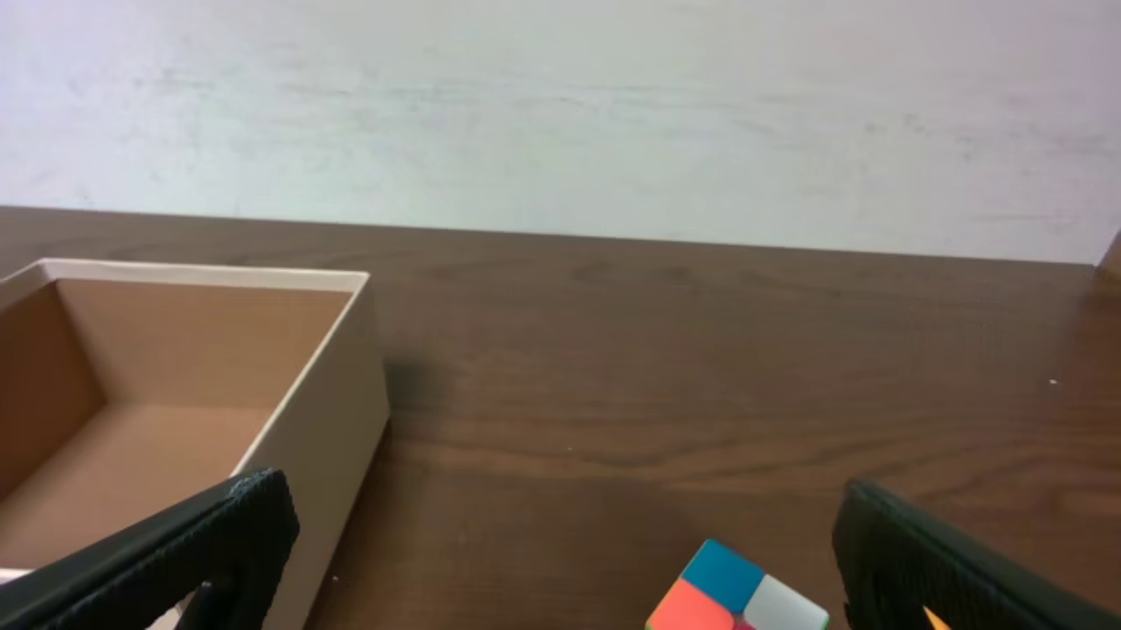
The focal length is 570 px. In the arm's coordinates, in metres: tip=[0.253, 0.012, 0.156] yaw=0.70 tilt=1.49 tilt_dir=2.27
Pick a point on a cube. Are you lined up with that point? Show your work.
Cube: at (736, 595)
Where the gripper would land, going straight down: below the picture
Offset right in the picture ≈ 0.064 m
Offset up in the picture ≈ 0.065 m
Picture right, in the arm's axes = (cos(yaw), sin(yaw)) = (cos(0.70), sin(0.70)) = (0.765, 0.644)
Picture up, in the arm's axes = (-sin(yaw), cos(yaw)) = (-0.644, 0.765)
Move = offset right × picture right + offset up × picture up = 0.064 × (0.765, 0.644) + 0.065 × (-0.644, 0.765) = (0.007, 0.091) m
Target = tip + move = (0.253, 0.012) + (0.007, 0.091) = (0.260, 0.103) m
Distance to move = √(0.007² + 0.091²) = 0.091 m
Lined up (within 0.02 m)? 0.091 ≥ 0.02, so no
